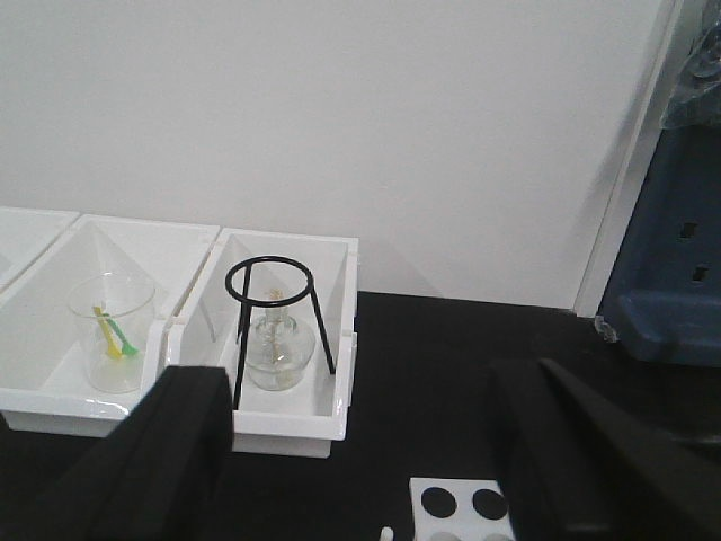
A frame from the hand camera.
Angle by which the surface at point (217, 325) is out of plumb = 1°
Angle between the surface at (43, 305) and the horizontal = 85°
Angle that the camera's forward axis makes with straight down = 57°
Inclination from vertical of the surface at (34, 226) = 8°
